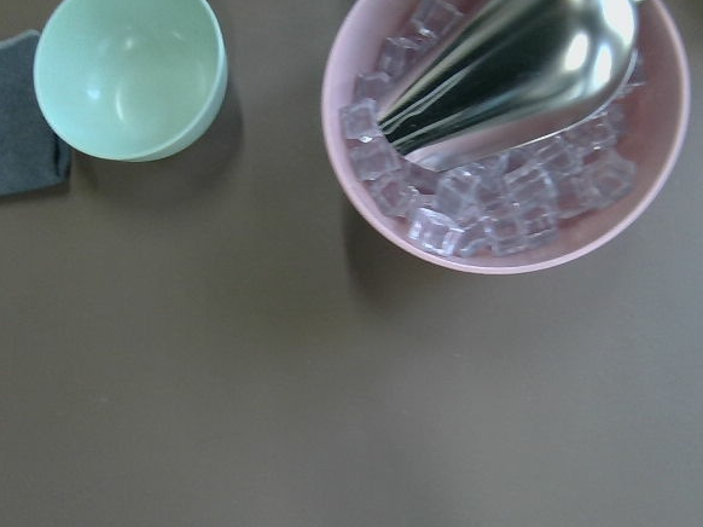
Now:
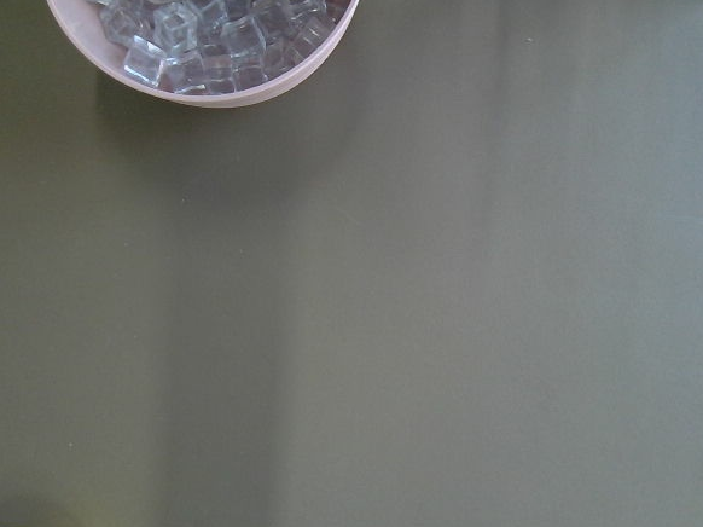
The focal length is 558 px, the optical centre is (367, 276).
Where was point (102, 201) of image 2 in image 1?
[292, 334]
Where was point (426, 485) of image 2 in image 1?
out of view
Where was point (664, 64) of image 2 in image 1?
out of view
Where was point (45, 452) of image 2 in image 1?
out of view
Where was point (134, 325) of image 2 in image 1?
[340, 456]
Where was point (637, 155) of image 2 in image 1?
out of view
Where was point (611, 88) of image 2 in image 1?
out of view
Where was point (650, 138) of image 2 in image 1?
out of view
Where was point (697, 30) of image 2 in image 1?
out of view
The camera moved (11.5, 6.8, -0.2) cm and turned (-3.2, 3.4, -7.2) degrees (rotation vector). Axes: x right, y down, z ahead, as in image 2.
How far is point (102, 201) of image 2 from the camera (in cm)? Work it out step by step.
In image 1: (292, 334)
Lens distortion: small
Without the rotation = (292, 334) rotated by (3.2, -3.4, 7.2) degrees = (254, 291)
Shift in x = 254 - 102 = 152 px
Pixels from centre = 254 - 367 = -113 px
Depth = (focal length × move right - pixels from centre × move ahead) / shift = (558 × 11.5 - (-113) × (-0.2)) / 152 = (6417 - 22.6) / 152 = 6394.4 / 152 = 42.1 cm
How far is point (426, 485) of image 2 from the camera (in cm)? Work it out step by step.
In image 1: out of view, so can't triangulate
Depth ≈ 41.9 cm
